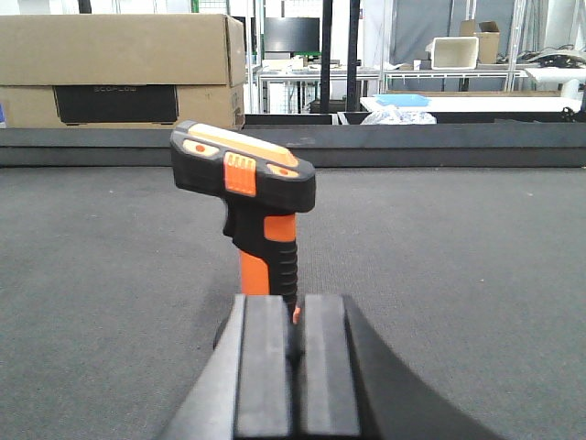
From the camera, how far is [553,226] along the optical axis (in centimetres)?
61.7

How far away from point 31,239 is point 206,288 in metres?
0.283

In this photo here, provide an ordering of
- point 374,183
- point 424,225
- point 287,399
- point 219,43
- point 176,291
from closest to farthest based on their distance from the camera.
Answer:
1. point 287,399
2. point 176,291
3. point 424,225
4. point 374,183
5. point 219,43

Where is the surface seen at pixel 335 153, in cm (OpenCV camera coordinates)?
(8.4, -10.9, 92.1)

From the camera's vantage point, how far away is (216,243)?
0.579m

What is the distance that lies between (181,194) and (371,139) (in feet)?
1.278

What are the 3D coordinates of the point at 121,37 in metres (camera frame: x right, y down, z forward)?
(-0.338, -0.332, 0.886)

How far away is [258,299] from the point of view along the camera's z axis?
0.377 ft

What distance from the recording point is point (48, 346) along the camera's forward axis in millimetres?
383

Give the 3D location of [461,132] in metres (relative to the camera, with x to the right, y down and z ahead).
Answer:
(0.328, -0.147, 0.890)

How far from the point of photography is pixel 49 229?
0.629m

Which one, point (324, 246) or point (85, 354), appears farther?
point (324, 246)

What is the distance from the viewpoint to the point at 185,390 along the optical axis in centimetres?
33.4

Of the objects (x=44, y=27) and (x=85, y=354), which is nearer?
(x=85, y=354)

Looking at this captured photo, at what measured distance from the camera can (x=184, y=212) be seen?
691 mm

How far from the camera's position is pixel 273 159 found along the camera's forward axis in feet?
1.022

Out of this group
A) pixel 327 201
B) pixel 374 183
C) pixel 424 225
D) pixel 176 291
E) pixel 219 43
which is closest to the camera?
pixel 176 291

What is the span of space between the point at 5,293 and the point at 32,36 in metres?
0.629

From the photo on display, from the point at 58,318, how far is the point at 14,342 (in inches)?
1.64

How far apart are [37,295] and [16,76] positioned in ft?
2.100

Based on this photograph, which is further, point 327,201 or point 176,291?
point 327,201

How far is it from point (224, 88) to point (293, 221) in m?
0.671

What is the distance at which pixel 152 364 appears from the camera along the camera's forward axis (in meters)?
0.362
